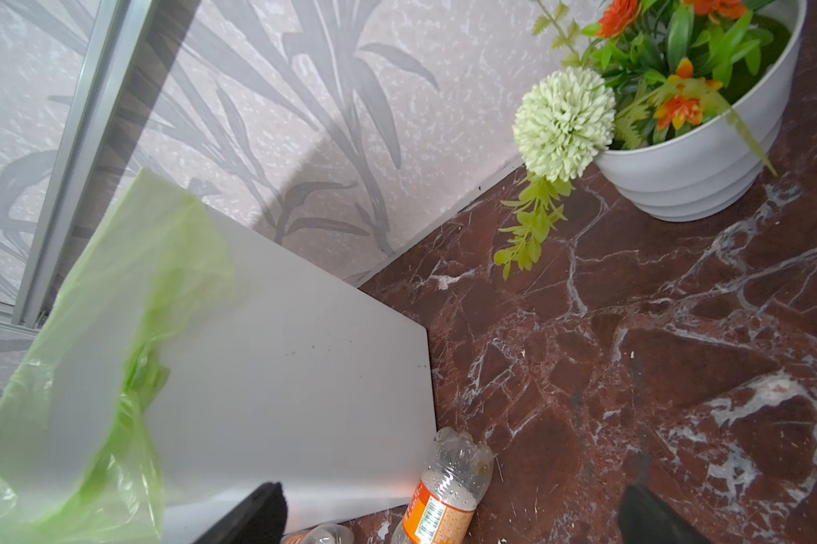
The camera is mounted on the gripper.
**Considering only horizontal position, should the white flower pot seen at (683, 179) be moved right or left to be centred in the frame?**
Left

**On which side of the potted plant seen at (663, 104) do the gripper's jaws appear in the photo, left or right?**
Left

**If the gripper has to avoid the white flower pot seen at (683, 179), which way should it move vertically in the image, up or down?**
Down

